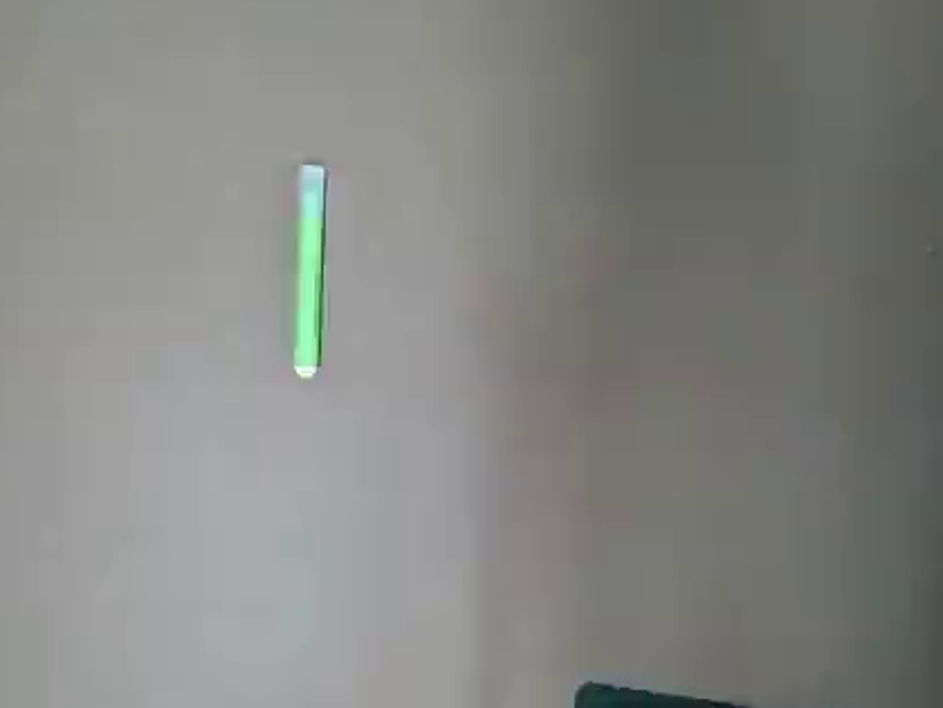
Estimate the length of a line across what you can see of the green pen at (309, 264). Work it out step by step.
Real size ≈ 13.6 cm
Endpoints: (307, 378), (312, 166)
Apparent size = sqrt((312 - 307)^2 + (378 - 166)^2) = 212 px
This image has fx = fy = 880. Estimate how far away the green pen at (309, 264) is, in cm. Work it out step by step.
Depth = focal length * real size / apparent size = 880 * 13.6 / 212 = 56.5 cm
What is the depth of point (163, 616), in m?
0.617
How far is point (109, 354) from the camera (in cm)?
58.7
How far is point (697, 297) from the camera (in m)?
0.568
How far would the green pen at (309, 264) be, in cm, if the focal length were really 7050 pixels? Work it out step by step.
Depth = focal length * real size / apparent size = 7050 * 13.6 / 212 = 452.3 cm
